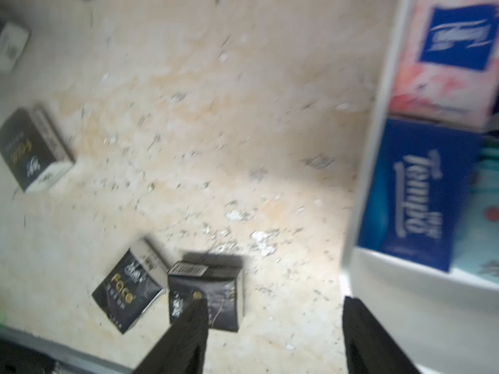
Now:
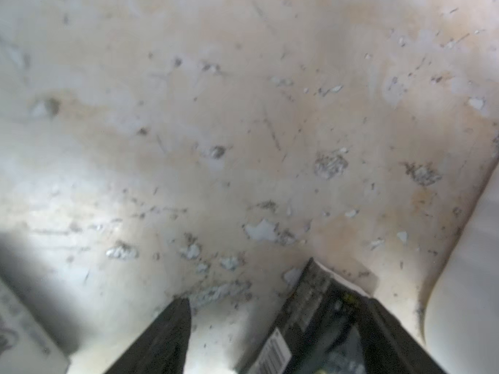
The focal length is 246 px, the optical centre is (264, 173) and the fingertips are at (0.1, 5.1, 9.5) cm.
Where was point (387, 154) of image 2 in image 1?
[288, 158]
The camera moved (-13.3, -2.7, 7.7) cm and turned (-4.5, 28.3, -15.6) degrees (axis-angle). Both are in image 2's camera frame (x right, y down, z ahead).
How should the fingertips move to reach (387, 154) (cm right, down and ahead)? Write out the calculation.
Match in image 1: (288, 158)
Lens distortion: small
With the camera's turn undone = (288, 158) rotated by (4.5, -28.3, 15.6) degrees = (169, 126)
Shift in x = 169 - 387 = -218 px
Pixels from centre = 169 - 264 = -95 px
Depth = (focal length * move right - pixels from centre * move ahead) / shift = (246 * (-13.3) - (-95) * 7.7) / (-218) = (-3271.8 - (-731.5)) / (-218) = -2540.3 / (-218) = 11.7 cm
Right of the camera = (x - centre x) * depth / focal length = (387 - 264) * 11.7 / 246 = 5.8 cm
Down from the camera = (y - centre y) * depth / focal length = (154 - 173) * 11.7 / 246 = -0.9 cm
Offset = (right, down, depth) - fingertips = (5.8, -0.9, 11.7) - (0.1, 5.1, 9.5) = (5.7, -6.0, 2.2) cm
Between the fingers? no
